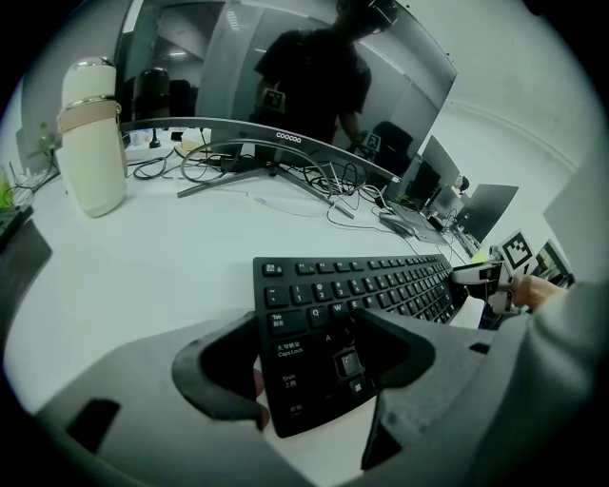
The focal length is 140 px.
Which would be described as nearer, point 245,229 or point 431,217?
point 245,229

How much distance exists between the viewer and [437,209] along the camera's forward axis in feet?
2.619

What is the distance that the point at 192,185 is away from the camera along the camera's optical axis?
8.20 inches

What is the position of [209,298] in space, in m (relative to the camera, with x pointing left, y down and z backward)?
(0.083, 0.050, -0.108)

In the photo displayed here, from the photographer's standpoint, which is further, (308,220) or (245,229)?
(308,220)

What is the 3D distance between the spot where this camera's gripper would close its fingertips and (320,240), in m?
0.118

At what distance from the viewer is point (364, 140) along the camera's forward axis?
0.239 m

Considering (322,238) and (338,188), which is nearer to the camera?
(322,238)

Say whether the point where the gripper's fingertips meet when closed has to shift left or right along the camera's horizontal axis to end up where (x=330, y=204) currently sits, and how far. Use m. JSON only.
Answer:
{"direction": "right", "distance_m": 0.049}

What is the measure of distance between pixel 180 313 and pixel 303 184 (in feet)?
1.022

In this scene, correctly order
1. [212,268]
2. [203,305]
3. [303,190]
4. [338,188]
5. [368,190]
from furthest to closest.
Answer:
[368,190] > [338,188] > [303,190] > [212,268] > [203,305]

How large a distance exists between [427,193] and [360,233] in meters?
0.590

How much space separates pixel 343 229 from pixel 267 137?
8.22 inches

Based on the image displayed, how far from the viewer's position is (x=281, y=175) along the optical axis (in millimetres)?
336

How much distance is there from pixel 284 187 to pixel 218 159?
18.1cm

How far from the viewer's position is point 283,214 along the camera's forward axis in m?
0.228

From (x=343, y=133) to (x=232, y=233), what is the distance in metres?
0.254

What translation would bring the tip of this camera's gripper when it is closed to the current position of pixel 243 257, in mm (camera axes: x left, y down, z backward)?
(76, -36, -40)

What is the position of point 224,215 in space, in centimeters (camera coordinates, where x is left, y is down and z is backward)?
(11.3, -3.7, -18.4)

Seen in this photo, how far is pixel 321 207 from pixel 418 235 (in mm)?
327

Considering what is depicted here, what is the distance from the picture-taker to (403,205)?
556 mm

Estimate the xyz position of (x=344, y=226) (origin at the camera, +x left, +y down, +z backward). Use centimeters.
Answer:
(-7.6, -2.8, -26.6)

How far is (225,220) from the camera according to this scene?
178 mm

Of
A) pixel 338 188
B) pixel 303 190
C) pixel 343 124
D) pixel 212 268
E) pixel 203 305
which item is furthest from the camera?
pixel 338 188

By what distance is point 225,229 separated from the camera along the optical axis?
168mm

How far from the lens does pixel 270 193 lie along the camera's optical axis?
264 mm
